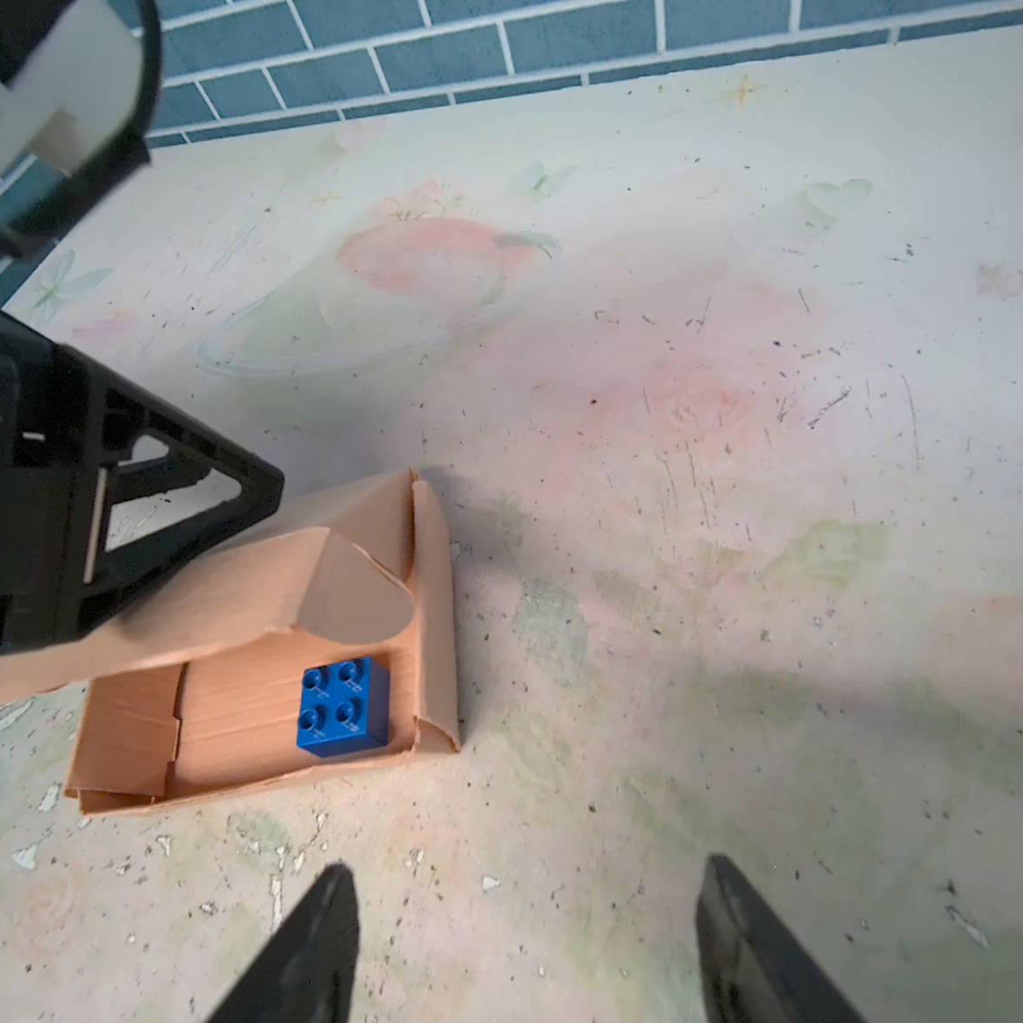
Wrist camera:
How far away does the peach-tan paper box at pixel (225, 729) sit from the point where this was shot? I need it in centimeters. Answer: Around 27.8 cm
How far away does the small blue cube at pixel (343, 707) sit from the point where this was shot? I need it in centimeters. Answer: Around 24.4 cm
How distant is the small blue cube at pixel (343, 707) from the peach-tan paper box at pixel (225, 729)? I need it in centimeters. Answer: Around 7.7 cm
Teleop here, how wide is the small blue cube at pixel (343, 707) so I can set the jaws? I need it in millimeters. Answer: Around 35 mm
